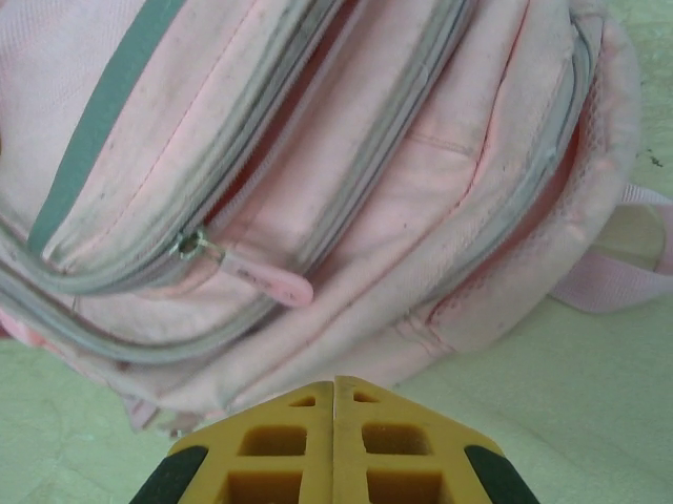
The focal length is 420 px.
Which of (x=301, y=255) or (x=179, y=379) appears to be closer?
(x=301, y=255)

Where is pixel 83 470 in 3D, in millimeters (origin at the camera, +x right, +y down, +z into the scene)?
(-138, 123, 227)

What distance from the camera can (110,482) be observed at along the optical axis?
219 millimetres

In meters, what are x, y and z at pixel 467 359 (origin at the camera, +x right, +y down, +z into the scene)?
(0.059, 0.049, 0.184)

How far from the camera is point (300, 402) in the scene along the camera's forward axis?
3.17 inches

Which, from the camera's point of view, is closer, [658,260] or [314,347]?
[314,347]

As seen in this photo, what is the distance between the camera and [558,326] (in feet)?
0.58

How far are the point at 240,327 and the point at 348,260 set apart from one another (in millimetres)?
44

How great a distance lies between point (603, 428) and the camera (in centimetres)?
15.9

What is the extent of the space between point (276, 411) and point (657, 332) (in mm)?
167

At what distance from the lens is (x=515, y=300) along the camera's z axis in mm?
159

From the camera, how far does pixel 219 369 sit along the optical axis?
0.15m

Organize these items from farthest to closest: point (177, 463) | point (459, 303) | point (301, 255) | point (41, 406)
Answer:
point (41, 406)
point (459, 303)
point (301, 255)
point (177, 463)

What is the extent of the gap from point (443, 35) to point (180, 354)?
5.51 inches

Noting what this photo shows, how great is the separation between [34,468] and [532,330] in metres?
0.28

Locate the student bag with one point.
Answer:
(348, 158)

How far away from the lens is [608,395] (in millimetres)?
162

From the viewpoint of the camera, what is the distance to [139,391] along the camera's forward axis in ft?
0.55
